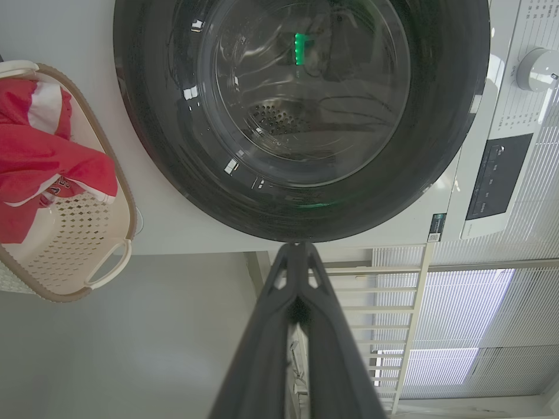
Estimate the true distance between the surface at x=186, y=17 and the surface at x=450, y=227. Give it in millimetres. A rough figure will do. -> Roughly 550 mm.
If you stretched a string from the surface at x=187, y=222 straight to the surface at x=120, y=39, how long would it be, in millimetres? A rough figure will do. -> approx 318 mm
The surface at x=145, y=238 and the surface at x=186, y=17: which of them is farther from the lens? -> The surface at x=145, y=238 is more distant.
